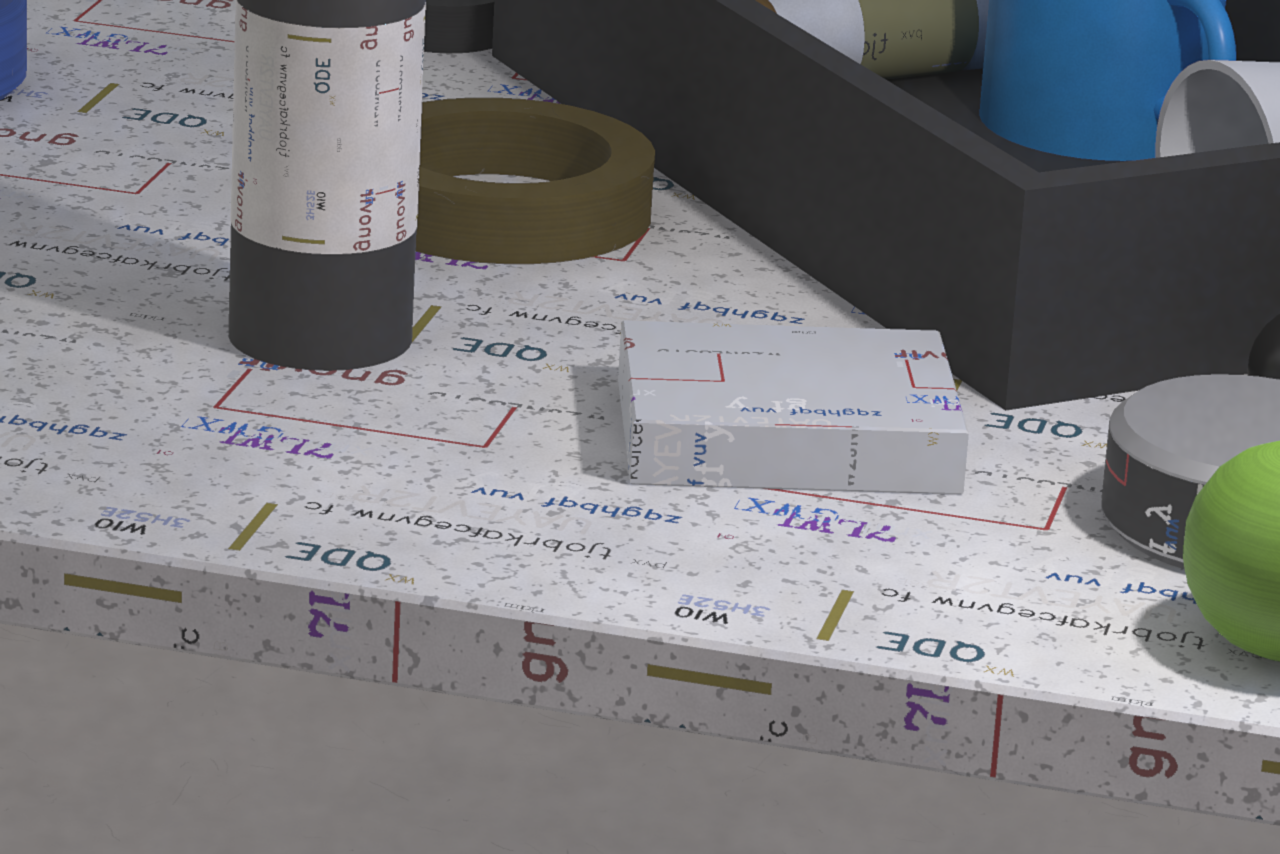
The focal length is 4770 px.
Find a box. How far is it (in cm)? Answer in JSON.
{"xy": [790, 408], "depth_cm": 146.3}
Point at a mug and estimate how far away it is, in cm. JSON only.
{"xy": [1092, 70], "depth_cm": 174.1}
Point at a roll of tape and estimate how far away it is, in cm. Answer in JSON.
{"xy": [536, 215], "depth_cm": 162.2}
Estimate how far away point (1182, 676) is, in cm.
135.1
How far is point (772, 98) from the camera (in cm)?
164.0
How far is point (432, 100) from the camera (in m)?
1.784
